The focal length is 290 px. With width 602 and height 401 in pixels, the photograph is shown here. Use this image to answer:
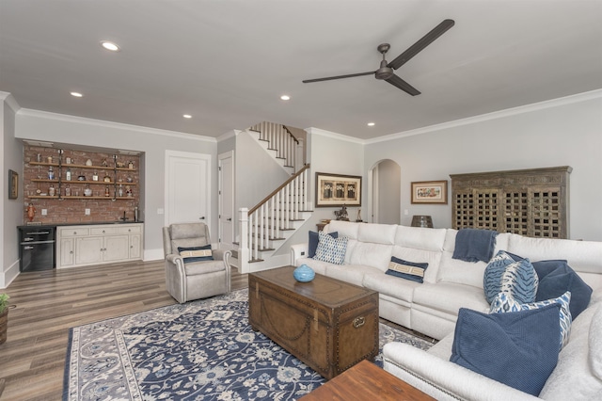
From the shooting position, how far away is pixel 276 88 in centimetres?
385

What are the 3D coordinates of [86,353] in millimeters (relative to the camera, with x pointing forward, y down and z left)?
(2463, 1315, 1849)

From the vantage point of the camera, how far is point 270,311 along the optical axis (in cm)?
266

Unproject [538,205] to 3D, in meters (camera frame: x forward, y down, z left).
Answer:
(4.14, 0.07, -3.43)

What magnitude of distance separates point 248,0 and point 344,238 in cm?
293

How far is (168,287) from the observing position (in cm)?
393

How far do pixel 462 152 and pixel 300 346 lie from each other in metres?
4.72

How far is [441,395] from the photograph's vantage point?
3.80 ft

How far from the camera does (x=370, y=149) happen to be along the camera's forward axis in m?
6.97

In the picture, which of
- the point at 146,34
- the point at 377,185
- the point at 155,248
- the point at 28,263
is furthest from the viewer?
the point at 377,185

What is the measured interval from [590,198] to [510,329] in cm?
433

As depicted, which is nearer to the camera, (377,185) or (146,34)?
(146,34)

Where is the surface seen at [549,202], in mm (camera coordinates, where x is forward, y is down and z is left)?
(4051, 33, -3520)

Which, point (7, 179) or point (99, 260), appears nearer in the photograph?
point (7, 179)

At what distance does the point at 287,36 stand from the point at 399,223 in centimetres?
549

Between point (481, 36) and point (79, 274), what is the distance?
6.56m

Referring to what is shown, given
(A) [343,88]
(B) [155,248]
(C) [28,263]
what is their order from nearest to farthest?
(A) [343,88], (C) [28,263], (B) [155,248]

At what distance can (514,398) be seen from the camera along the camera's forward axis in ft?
3.15

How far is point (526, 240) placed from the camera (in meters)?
2.63

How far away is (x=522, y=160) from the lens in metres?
4.58

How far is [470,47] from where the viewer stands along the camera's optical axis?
2834 mm

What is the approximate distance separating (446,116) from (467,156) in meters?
0.85

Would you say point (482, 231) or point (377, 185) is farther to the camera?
point (377, 185)
